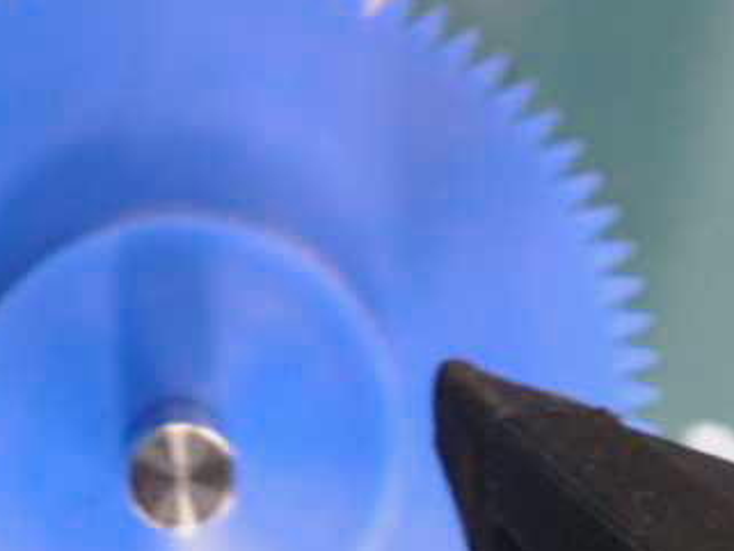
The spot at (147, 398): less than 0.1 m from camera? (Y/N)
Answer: N.
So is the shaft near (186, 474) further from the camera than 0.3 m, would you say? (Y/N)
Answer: N.
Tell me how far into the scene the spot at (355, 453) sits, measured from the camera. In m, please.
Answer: ~0.180 m.
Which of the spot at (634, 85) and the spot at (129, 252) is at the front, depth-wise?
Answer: The spot at (129, 252).
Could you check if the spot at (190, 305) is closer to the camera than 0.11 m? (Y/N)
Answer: N.
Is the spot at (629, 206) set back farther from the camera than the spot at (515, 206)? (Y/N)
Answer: Y.
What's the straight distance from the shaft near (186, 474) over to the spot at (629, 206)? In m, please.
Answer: ~0.113 m.
